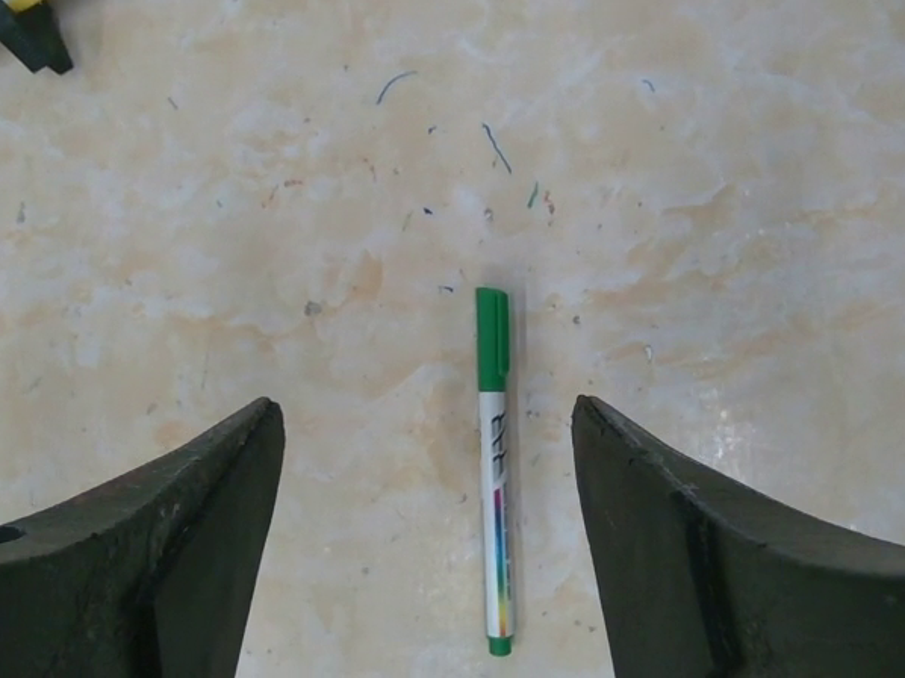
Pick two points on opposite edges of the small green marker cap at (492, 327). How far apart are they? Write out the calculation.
Actual size ≈ 4.0 cm
Edges: (491, 287), (494, 390)
Apparent size = √((494 - 491)² + (390 - 287)²) = 103 px
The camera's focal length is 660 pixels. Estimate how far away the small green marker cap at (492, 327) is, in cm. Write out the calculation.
Distance from the camera = focal length · actual size / apparent size = 660 · 4.0 / 103 = 25.6 cm
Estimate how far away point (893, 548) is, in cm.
7.4
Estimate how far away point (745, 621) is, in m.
0.067
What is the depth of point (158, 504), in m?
0.084
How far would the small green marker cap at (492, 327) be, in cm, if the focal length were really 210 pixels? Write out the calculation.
Distance from the camera = focal length · actual size / apparent size = 210 · 4.0 / 103 = 8.2 cm
